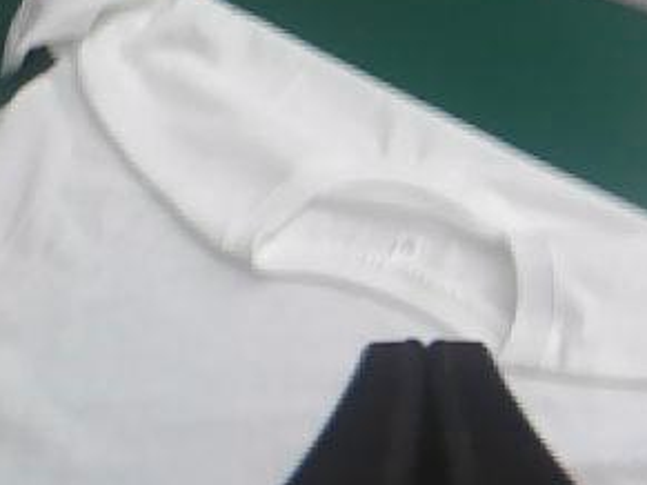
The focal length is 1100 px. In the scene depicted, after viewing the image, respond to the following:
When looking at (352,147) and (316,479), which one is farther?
(352,147)

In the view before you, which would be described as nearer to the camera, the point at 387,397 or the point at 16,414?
the point at 387,397

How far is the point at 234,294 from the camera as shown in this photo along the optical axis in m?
0.63

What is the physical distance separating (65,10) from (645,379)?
1.508ft

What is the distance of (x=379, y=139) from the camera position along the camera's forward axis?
691 millimetres

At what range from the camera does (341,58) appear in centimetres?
74.5

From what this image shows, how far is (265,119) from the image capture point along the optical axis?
69.1 centimetres

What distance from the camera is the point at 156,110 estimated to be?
2.337 feet

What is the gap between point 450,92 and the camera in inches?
28.28

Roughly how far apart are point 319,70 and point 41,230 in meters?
0.20

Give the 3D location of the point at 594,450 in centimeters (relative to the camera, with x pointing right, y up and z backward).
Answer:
(13.6, -10.3, -55.4)

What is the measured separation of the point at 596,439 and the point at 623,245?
12.0cm

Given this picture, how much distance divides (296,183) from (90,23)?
215 mm

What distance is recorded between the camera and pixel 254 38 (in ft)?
2.47

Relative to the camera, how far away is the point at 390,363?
0.11 meters

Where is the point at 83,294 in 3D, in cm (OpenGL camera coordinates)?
(-13.5, -2.9, -64.3)

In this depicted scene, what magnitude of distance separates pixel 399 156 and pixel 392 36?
4.62 inches

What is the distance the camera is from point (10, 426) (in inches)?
23.56

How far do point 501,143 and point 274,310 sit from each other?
7.10 inches

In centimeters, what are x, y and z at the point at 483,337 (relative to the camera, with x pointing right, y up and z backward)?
(8.7, -5.1, -59.8)
